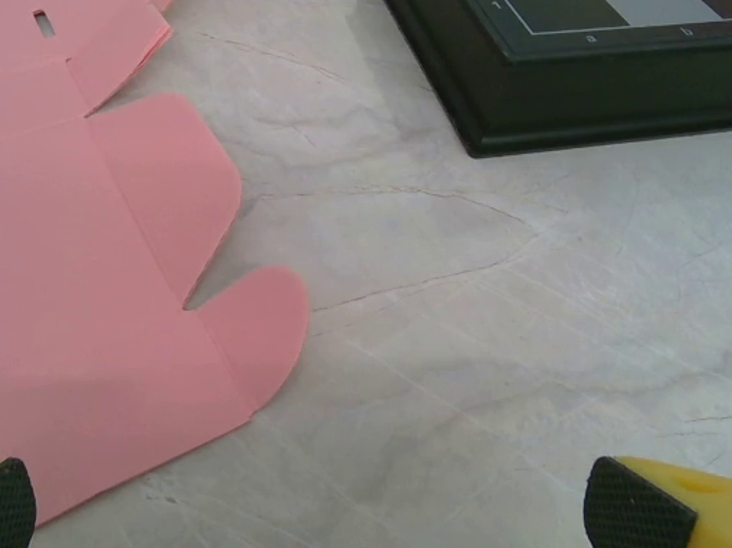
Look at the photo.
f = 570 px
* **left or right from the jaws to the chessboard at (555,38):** right
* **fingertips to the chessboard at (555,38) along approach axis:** 0.15 m
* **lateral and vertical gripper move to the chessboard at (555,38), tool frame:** right by 0.09 m, up by 0.06 m
